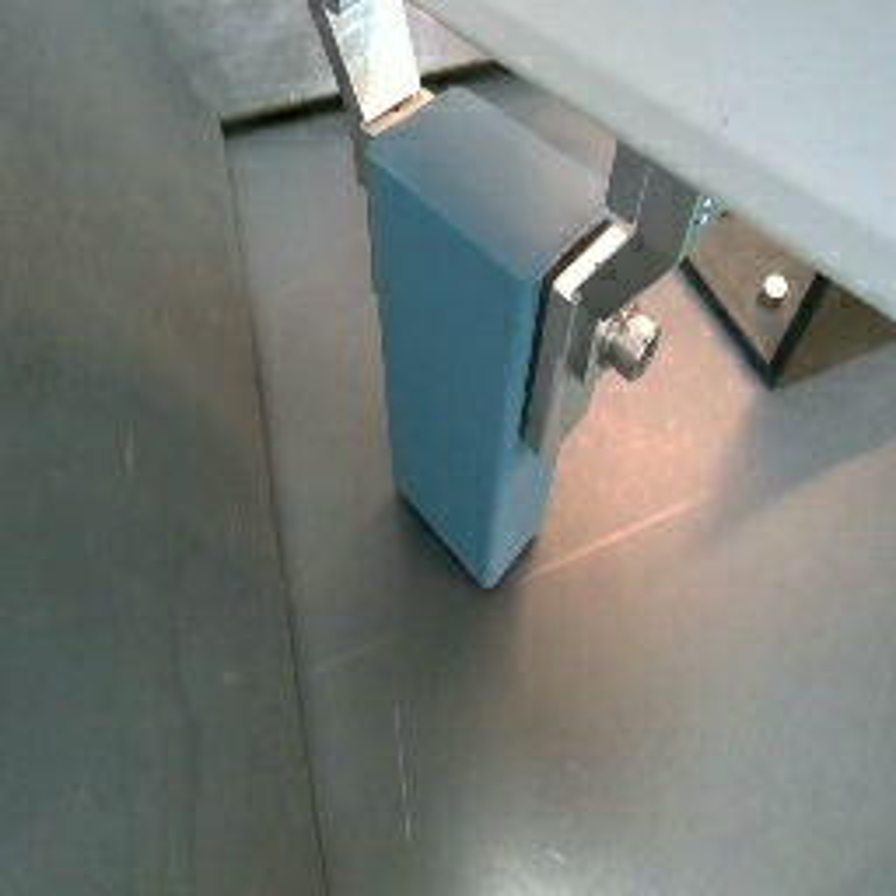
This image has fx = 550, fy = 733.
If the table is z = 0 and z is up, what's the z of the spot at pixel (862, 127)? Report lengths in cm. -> About 14.5 cm
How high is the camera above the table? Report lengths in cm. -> About 17.4 cm
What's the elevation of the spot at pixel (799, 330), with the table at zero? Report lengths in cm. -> About 2.6 cm
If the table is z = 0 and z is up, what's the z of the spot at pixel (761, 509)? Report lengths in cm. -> About 0.0 cm
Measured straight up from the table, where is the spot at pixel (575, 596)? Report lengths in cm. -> About 0.0 cm
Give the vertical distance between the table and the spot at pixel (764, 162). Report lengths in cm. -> About 14.0 cm
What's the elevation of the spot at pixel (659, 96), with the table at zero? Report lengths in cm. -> About 14.1 cm
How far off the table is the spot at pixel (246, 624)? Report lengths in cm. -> About 2.1 cm
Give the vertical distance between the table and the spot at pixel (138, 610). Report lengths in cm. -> About 4.4 cm
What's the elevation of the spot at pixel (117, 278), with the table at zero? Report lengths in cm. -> About 5.0 cm
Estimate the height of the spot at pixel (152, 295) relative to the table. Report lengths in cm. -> About 4.1 cm
